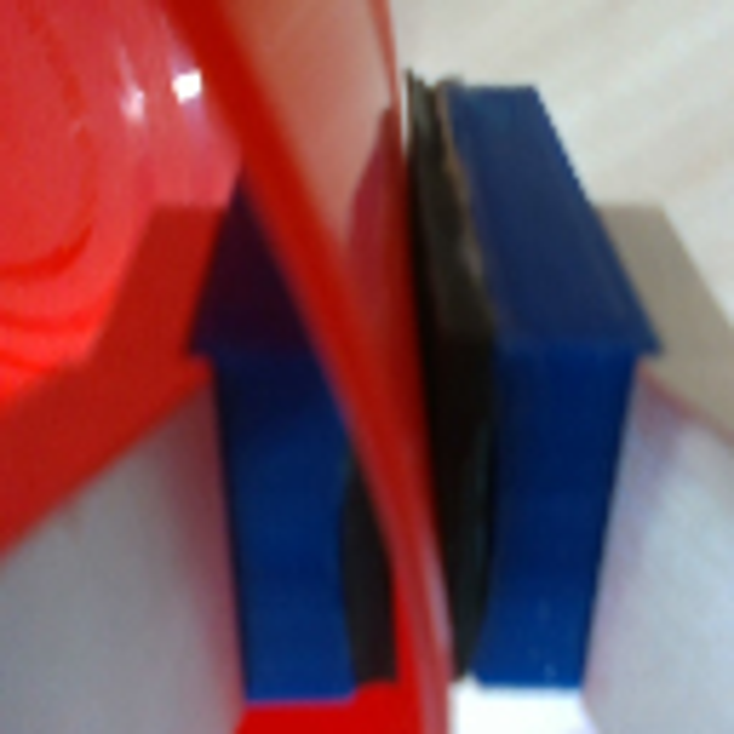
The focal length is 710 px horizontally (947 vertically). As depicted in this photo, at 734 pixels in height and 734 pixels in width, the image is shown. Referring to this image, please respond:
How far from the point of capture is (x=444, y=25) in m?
0.184

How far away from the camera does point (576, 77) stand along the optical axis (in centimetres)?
18.4

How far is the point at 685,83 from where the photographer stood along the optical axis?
0.181m

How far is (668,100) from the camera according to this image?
18.3cm

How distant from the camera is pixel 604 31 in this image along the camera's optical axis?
0.181 m

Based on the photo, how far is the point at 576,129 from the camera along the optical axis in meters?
0.187

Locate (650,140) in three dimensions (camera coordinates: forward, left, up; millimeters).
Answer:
(186, -73, 44)

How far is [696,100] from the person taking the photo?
18.1cm

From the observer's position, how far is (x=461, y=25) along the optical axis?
0.184 meters

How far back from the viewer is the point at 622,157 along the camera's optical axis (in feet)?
0.615

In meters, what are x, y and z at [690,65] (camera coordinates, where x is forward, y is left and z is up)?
(0.179, -0.081, 0.056)
